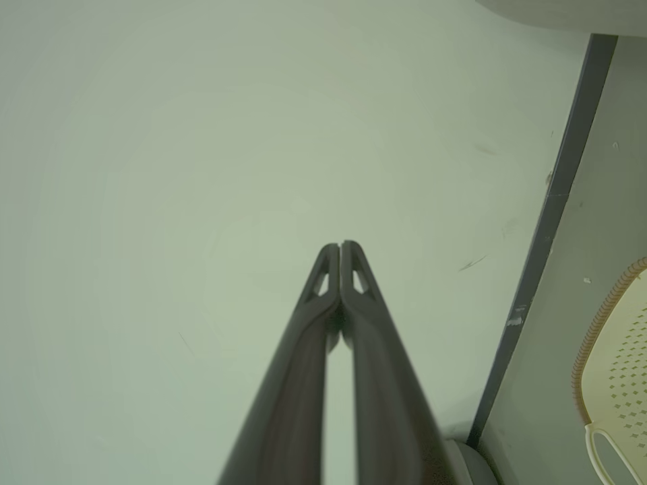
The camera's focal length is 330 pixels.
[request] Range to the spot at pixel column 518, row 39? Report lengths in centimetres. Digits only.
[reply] 45.4
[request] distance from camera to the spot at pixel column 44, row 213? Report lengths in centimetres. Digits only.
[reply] 52.6
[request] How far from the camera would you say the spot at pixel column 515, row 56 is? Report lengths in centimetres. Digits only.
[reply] 46.7
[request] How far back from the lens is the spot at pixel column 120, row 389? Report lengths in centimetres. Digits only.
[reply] 80.8
